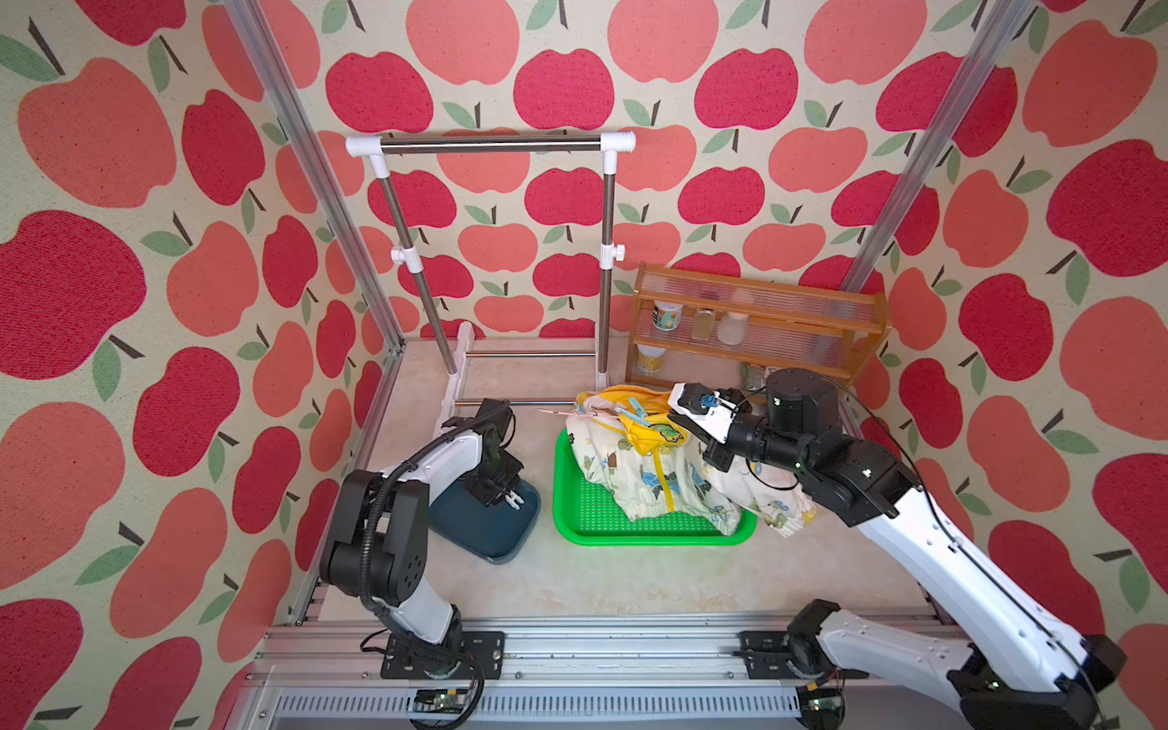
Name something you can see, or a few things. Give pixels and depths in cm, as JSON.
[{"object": "aluminium frame post", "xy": [360, 255], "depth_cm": 103.8}, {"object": "white and steel clothes rack", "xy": [404, 254], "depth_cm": 82.0}, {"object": "white plastic bottle", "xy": [732, 326], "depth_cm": 100.8}, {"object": "small glass jar", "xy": [704, 316], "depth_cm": 97.0}]
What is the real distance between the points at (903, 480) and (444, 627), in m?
0.615
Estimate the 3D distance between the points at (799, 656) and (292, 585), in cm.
89.1
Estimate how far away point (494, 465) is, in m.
0.772
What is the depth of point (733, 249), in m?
1.073
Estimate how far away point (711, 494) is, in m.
0.730
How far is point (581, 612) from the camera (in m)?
0.798
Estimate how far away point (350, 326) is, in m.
1.068
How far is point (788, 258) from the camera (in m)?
1.085
